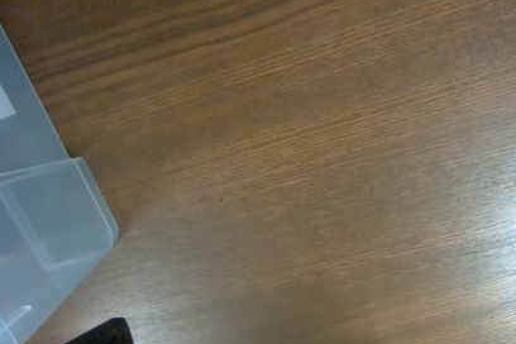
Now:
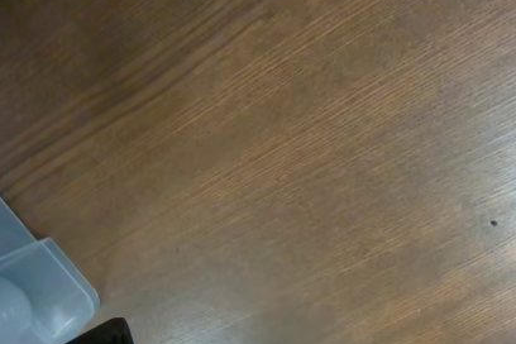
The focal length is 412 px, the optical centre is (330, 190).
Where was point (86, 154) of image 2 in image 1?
[151, 77]
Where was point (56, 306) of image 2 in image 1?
[70, 233]
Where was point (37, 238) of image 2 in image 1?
[70, 155]
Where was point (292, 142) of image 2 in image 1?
[376, 116]
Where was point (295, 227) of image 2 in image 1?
[352, 202]
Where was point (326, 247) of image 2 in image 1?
[378, 229]
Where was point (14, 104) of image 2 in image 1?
[84, 2]
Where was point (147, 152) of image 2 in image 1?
[219, 90]
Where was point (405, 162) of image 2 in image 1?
[481, 162]
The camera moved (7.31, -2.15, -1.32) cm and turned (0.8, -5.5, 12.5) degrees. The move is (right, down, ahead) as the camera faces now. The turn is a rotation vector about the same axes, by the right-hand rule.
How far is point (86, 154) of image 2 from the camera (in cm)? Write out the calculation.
In image 1: (151, 77)
Lens distortion: small
Without the rotation = (151, 77) rotated by (-0.8, 5.5, -12.5) degrees = (178, 123)
Parallax in x = 178 − 86 = 92 px
Pixels from centre = 178 − 330 = -152 px
Depth = (focal length × move right − pixels from centre × move ahead) / parallax = (412 × 7.31 − (-152) × (-1.32)) / 92 = (3011.72 − 200.64) / 92 = 2811.08 / 92 = 30.6 cm
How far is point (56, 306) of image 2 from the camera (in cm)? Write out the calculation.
In image 1: (70, 233)
Lens distortion: small
Without the rotation = (70, 233) rotated by (-0.8, 5.5, -12.5) degrees = (136, 285)
Parallax in x = 136 − 56 = 80 px
Pixels from centre = 136 − 330 = -194 px
Depth = (focal length × move right − pixels from centre × move ahead) / parallax = (412 × 7.31 − (-194) × (-1.32)) / 80 = (3011.72 − 256.08) / 80 = 2755.64 / 80 = 34.4 cm
